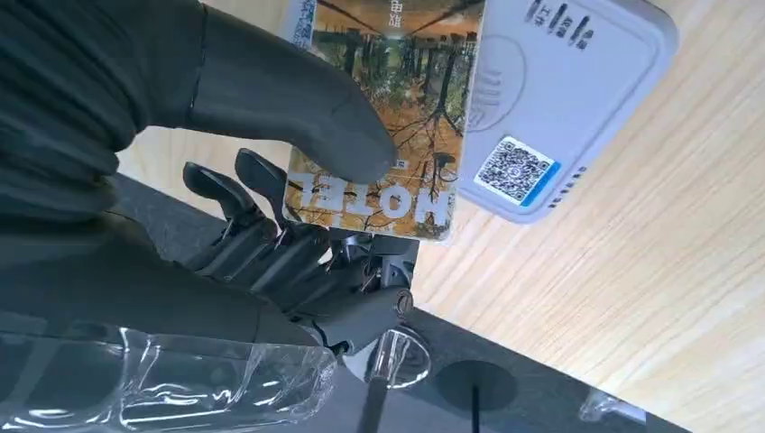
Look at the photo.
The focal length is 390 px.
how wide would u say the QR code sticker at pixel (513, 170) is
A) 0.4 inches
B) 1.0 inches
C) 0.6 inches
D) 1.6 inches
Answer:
B) 1.0 inches
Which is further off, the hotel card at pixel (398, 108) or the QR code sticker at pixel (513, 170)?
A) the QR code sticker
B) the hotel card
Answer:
A) the QR code sticker
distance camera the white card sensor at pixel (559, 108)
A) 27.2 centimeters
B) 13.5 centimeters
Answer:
B) 13.5 centimeters
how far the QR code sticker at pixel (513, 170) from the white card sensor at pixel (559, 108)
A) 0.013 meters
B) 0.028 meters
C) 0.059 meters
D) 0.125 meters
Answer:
B) 0.028 meters
